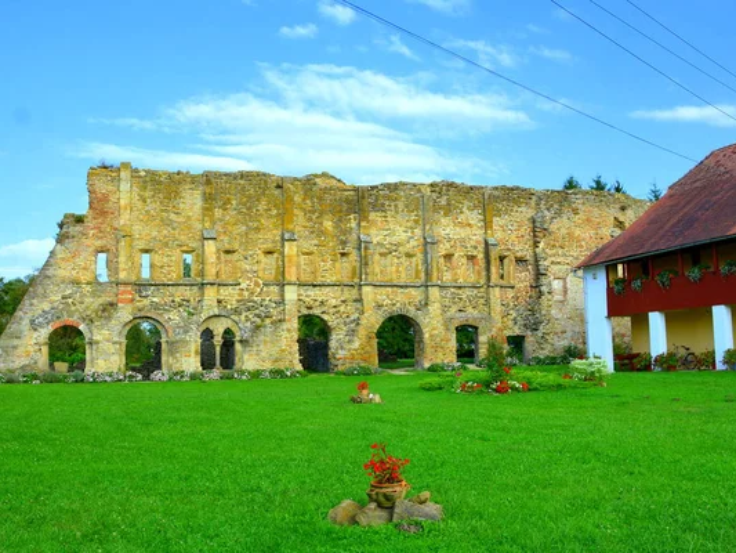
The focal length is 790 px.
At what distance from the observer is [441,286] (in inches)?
1458

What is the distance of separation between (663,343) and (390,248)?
12.9 m

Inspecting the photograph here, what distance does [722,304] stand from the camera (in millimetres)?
26396

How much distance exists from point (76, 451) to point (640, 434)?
8431mm

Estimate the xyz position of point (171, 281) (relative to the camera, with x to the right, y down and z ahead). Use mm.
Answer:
(-8311, 205, 33320)

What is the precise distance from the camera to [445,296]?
37.2 meters

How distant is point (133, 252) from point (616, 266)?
20.2 meters

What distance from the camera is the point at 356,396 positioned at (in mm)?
18703

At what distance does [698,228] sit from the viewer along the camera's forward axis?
1072 inches

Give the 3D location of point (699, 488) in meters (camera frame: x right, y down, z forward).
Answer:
(3.53, 2.26, 8.38)

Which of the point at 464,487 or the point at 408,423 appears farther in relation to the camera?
the point at 408,423

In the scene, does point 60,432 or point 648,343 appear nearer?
point 60,432

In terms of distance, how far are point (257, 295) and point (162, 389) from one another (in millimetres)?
10119

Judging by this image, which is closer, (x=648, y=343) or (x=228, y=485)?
(x=228, y=485)

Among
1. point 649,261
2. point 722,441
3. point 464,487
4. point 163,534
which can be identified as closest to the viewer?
point 163,534

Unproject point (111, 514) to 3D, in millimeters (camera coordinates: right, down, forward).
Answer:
(-2605, 2416, 7975)

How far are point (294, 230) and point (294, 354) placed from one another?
550 centimetres

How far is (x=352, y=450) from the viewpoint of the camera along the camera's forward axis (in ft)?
37.0

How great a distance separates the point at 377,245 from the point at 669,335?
13126 mm

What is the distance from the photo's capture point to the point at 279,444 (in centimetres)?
1194

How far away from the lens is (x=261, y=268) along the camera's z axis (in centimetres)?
3447

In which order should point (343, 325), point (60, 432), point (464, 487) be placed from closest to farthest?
point (464, 487)
point (60, 432)
point (343, 325)

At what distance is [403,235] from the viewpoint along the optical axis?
36.7m
